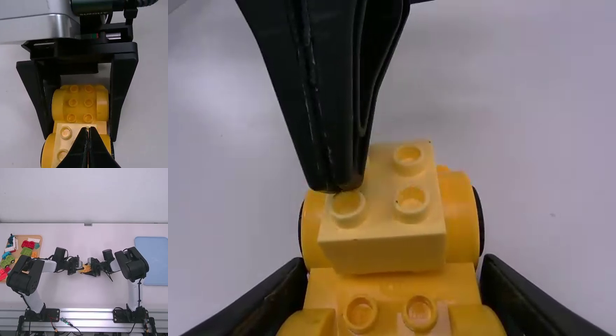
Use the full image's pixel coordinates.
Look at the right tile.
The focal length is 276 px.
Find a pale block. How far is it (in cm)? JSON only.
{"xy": [386, 244], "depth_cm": 7.2}
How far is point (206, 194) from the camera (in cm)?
13.8
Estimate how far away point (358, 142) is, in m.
0.071
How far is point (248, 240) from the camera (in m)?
0.119
